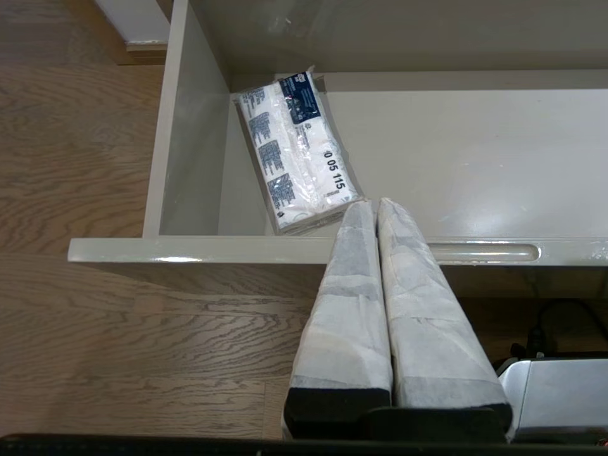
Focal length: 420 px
the plastic wrap @ (310, 190) z distance from camera = 487 mm
the plastic wrap @ (310, 190) grip opening = 102 mm
